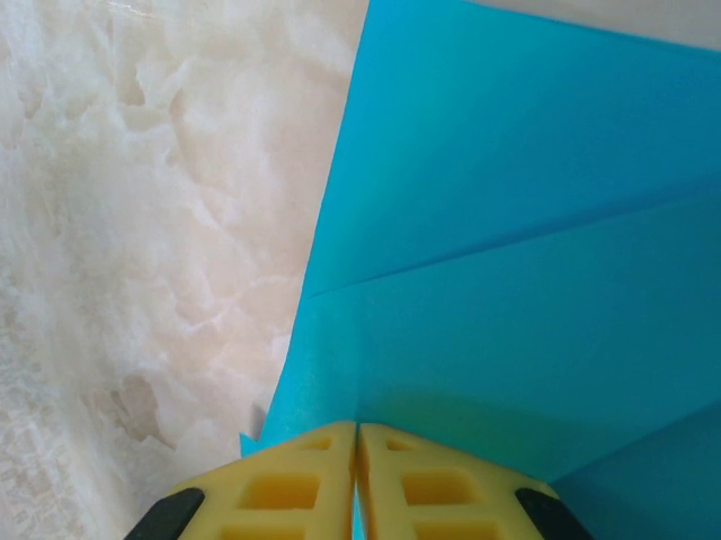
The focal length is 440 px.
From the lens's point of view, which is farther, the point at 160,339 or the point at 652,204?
the point at 160,339

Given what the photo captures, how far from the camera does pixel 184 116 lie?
0.11 meters

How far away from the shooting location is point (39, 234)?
18.3 centimetres

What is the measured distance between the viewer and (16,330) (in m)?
0.24

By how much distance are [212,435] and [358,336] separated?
0.07 metres

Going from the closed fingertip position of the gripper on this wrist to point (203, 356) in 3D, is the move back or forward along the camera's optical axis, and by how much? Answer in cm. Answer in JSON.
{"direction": "forward", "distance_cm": 3.1}

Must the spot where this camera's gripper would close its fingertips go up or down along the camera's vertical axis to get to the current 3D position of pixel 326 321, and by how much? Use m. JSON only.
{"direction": "up", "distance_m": 0.026}

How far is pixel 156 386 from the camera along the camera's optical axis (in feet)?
0.48

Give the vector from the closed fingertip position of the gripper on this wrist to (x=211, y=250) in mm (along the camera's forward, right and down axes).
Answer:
(18, -38, -42)

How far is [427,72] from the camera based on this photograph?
0.07 metres

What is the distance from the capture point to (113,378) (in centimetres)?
16.9

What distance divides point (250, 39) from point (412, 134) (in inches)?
1.68

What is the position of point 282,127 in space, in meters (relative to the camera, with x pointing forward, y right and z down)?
(0.088, -0.016, -0.029)

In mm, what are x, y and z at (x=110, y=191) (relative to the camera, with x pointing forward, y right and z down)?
(137, -78, -26)

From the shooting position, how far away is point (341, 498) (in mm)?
61

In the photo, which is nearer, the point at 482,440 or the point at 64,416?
the point at 482,440

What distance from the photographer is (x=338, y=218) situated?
83mm

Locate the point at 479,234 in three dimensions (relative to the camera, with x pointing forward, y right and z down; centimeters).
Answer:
(6.7, 1.8, -0.6)

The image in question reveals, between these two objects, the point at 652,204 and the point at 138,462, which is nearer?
the point at 652,204

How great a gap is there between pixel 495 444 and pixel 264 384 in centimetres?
5.9

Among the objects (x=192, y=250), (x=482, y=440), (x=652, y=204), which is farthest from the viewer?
(x=192, y=250)

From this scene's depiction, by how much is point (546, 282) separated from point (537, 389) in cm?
1.7

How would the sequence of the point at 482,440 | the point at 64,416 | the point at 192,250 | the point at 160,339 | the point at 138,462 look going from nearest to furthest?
the point at 482,440 < the point at 192,250 < the point at 160,339 < the point at 138,462 < the point at 64,416

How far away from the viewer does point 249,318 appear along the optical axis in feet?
0.35

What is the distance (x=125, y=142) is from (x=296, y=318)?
77mm

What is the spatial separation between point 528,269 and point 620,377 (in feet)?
0.06

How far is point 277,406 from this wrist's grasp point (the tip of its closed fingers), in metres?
0.03
